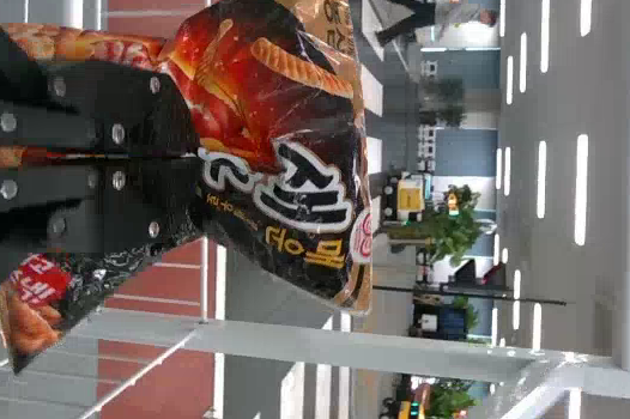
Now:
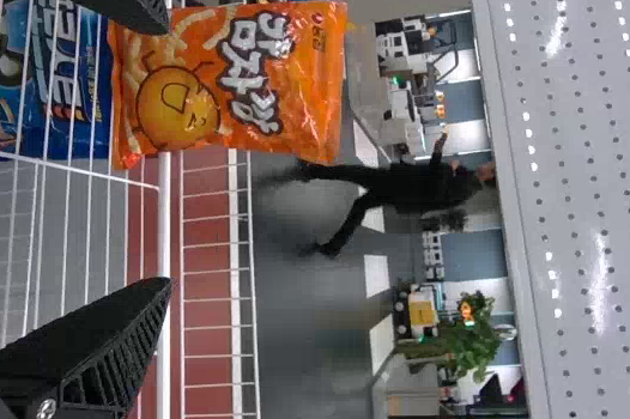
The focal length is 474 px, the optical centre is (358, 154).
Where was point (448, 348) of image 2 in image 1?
[430, 234]
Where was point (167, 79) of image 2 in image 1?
out of view
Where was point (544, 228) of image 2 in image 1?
out of view
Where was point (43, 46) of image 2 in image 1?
out of view
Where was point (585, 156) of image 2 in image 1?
out of view
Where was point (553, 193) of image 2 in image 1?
out of view
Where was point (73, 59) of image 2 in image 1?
out of view
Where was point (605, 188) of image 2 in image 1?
out of view
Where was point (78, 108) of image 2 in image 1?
out of view
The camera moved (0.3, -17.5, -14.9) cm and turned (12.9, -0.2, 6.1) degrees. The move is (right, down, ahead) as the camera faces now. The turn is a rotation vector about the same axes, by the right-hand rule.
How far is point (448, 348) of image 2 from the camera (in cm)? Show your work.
Same point in image 1: (430, 234)
Lens distortion: small
Without the rotation = (430, 234) rotated by (-12.9, 0.2, -6.1) degrees = (451, 341)
Disparity in y = 341 - 348 = -7 px, too small to triangulate
Depth: about 636.9 cm
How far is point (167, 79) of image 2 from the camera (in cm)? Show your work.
Same point in image 1: out of view, so can't triangulate
Depth: about 42.2 cm
